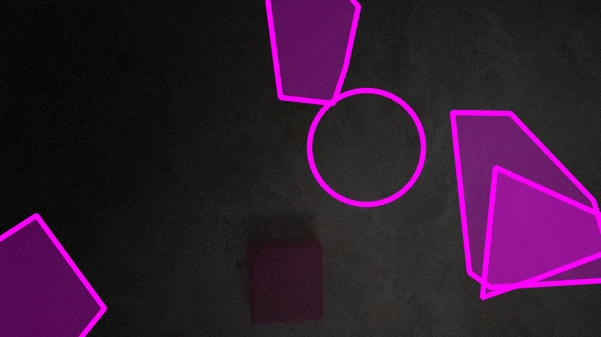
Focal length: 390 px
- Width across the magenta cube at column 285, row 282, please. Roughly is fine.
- A grasp on the magenta cube at column 285, row 282 requires a jaw opening of about 3 cm.
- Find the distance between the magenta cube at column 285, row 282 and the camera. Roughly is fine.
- From the lens, the magenta cube at column 285, row 282 is about 16 cm away.
